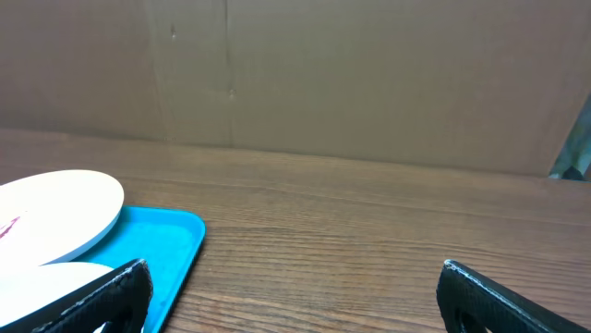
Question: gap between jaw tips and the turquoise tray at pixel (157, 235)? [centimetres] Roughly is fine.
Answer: 33 centimetres.

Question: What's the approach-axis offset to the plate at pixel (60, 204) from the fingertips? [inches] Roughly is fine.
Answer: 10 inches.

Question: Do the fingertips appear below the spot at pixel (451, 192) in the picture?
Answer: Yes.

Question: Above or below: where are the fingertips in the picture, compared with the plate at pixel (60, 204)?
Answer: Below.

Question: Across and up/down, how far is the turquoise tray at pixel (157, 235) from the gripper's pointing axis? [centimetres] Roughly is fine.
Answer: Left: 17 centimetres and down: 17 centimetres.

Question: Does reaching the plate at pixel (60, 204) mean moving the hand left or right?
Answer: Left.

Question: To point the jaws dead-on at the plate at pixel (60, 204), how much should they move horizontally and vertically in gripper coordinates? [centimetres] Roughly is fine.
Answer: Left: 31 centimetres and down: 14 centimetres.

